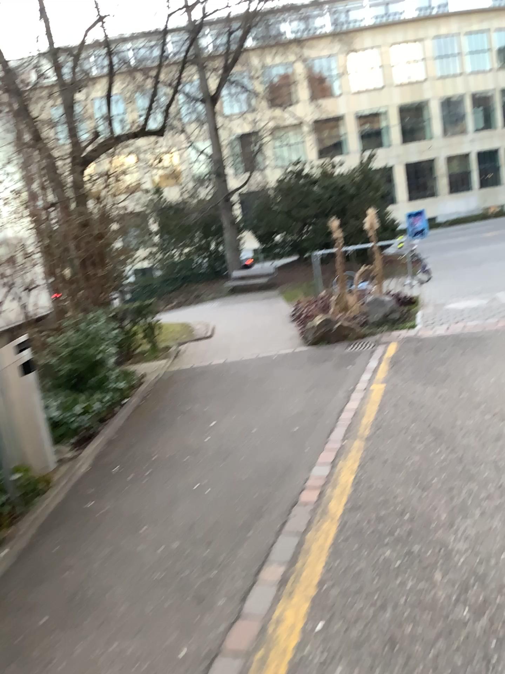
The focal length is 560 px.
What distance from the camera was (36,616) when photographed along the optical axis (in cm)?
253

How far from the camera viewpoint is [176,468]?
4113 mm

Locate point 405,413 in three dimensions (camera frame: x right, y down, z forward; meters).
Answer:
(1.23, 0.67, 4.47)

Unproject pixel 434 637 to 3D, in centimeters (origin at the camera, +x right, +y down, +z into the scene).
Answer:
(66, 111, 202)

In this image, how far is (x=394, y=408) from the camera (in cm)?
465

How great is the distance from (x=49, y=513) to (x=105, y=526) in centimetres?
51

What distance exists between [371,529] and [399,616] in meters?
0.70

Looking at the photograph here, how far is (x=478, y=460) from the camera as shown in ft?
11.2

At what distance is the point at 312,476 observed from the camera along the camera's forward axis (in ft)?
11.8

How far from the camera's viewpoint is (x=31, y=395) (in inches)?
165

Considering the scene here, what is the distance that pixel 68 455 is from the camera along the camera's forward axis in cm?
444

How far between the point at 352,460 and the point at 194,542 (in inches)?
49.9

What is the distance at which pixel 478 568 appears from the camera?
7.73ft

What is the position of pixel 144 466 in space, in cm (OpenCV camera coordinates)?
(-82, 104, 427)

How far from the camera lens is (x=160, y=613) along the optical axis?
2.42 m

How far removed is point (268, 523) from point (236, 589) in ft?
1.94
